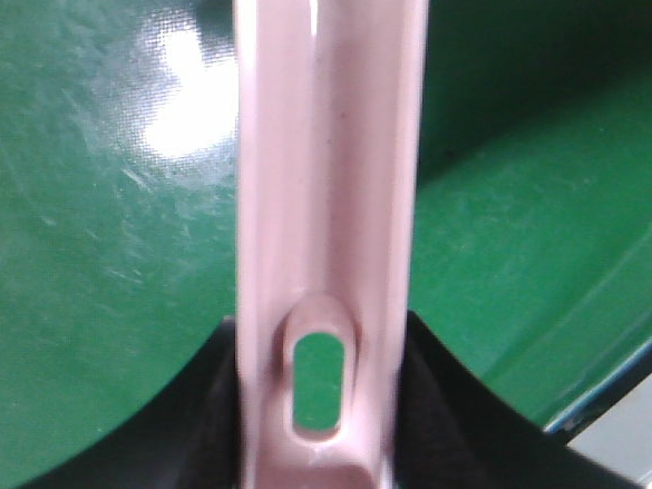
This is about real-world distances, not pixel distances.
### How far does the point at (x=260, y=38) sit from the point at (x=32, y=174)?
Best guess: 12cm.

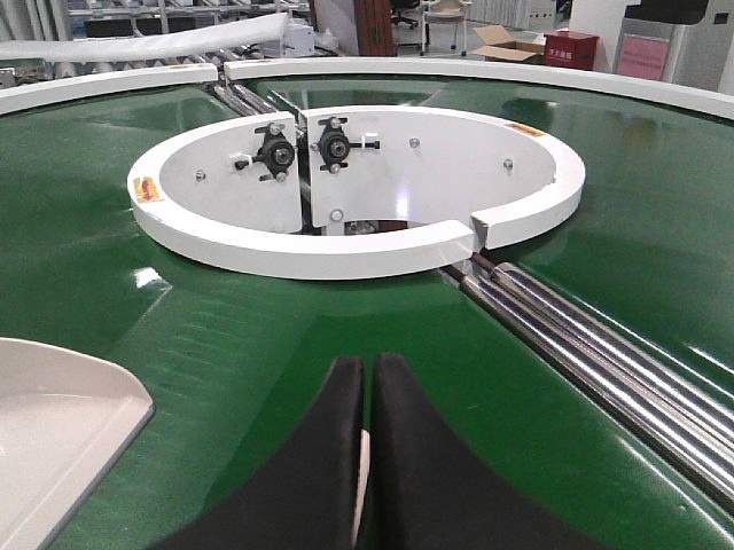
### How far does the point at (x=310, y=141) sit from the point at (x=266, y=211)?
Best guess: 15cm.

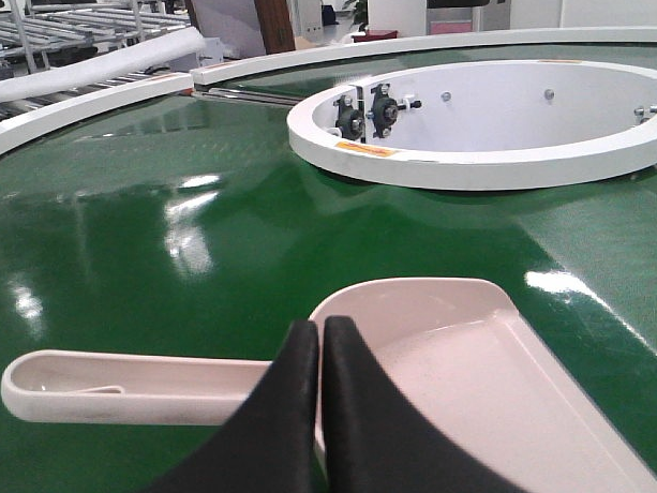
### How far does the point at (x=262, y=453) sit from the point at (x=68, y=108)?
Best guess: 113cm.

